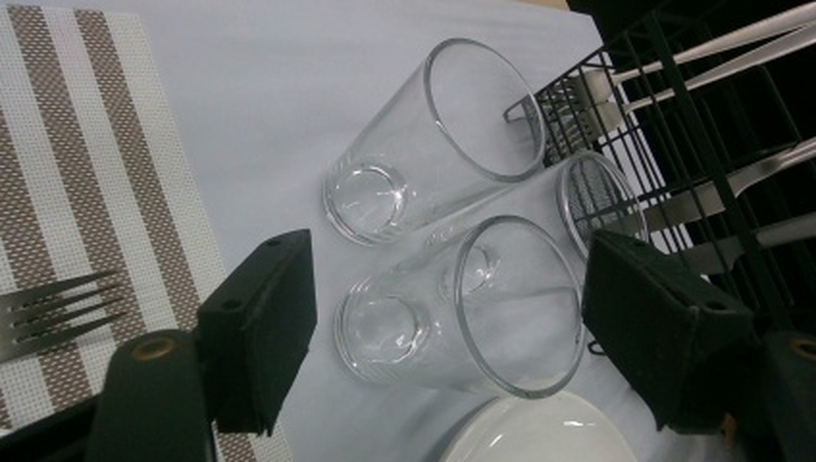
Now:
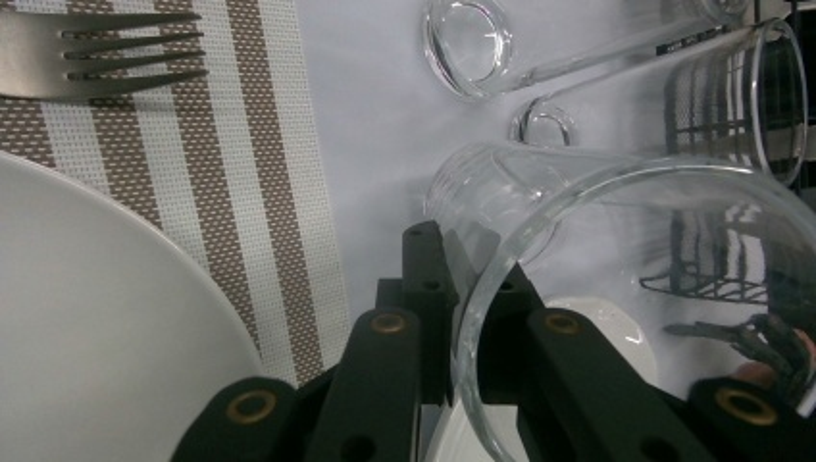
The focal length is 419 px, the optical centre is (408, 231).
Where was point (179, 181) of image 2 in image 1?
hidden
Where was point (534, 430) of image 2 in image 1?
on the gripper
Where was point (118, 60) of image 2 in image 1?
[61, 316]
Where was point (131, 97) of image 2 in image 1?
[74, 339]
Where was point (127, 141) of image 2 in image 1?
[72, 375]
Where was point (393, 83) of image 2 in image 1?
hidden
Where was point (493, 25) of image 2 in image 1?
[390, 183]
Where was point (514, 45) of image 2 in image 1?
[409, 189]
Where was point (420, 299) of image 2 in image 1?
on the gripper
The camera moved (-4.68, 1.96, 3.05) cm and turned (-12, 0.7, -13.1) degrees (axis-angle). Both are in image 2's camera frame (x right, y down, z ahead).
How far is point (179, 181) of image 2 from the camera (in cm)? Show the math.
Match in image 1: hidden, so can't triangulate
Depth ≈ 14.0 cm
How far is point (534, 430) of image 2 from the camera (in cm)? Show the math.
Match in image 1: it moves with the camera, so can't triangulate
Depth ≈ 7.1 cm
